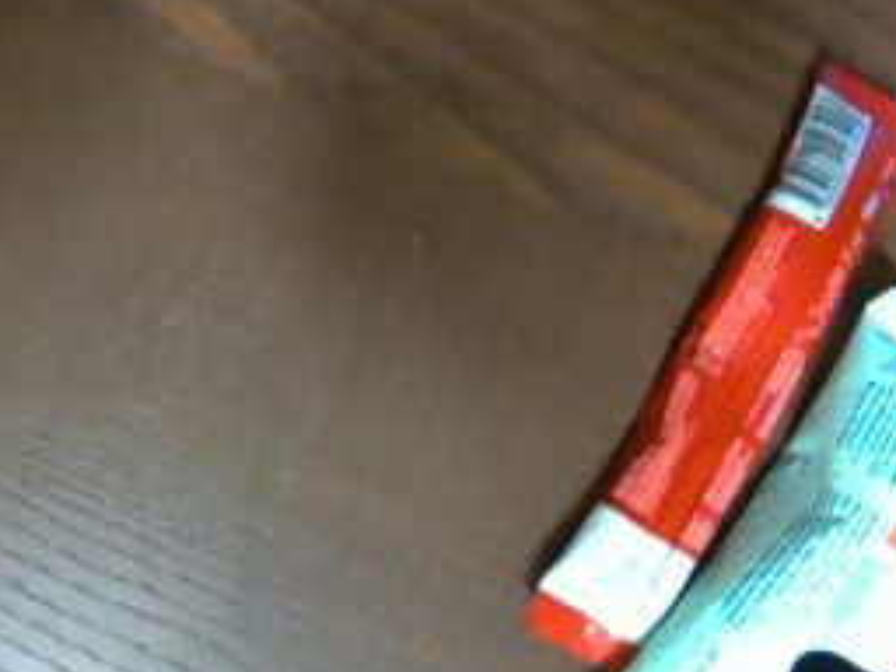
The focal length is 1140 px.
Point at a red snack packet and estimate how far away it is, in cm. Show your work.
Position in the image: (729, 386)
Edge pixels: (579, 654), (886, 92)
Span in the image = √((886 − 579)² + (654 − 92)²) = 640 px
True span ≈ 15.5 cm
Depth = focal length × true span ÷ span in the image = 1140 × 15.5 ÷ 640 = 27.6 cm
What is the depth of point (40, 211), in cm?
28.4
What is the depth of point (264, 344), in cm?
28.1
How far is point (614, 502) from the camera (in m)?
0.27
